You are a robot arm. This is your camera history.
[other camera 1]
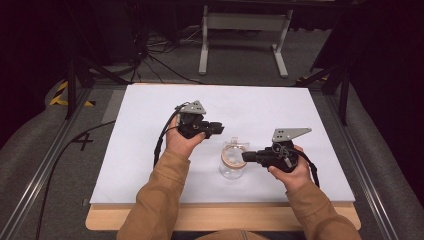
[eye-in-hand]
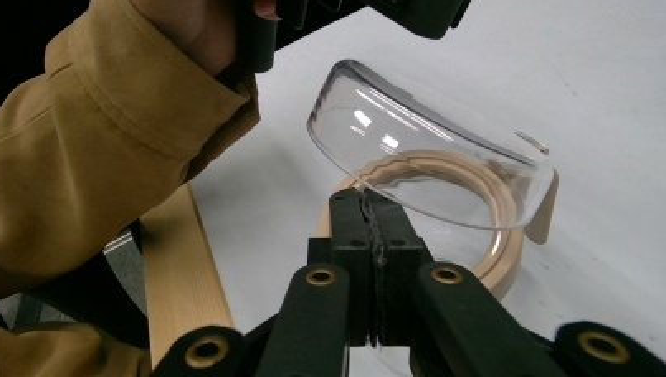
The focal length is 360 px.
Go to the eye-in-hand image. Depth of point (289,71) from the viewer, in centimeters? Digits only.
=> 44.2
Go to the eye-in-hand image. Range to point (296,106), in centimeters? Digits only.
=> 38.8
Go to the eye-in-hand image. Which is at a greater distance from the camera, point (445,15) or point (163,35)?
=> point (163,35)
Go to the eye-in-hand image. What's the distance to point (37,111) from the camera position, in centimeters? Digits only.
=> 21.3
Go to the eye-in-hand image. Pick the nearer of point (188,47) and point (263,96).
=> point (188,47)
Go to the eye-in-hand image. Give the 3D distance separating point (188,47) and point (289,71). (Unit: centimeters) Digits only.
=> 25.1
